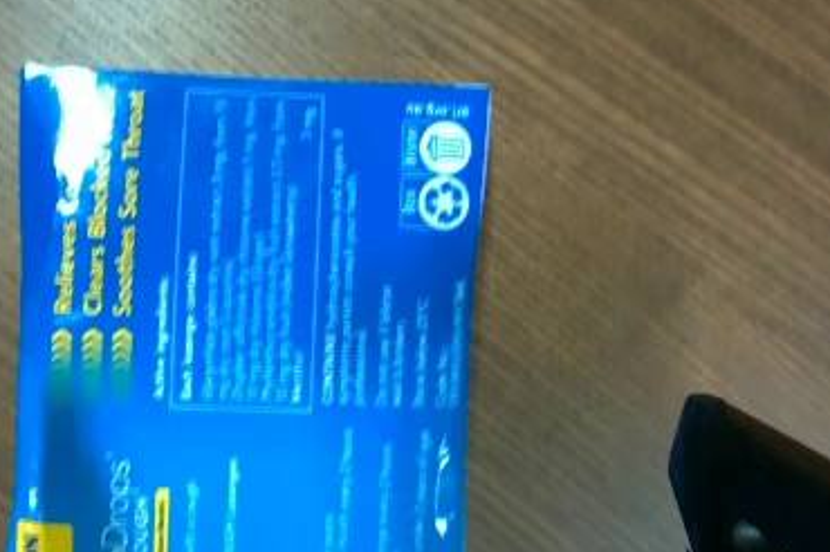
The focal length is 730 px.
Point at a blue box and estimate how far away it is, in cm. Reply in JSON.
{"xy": [252, 209], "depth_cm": 14.9}
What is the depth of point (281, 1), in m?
0.16
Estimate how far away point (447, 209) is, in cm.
15.2
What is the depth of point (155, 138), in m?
0.15
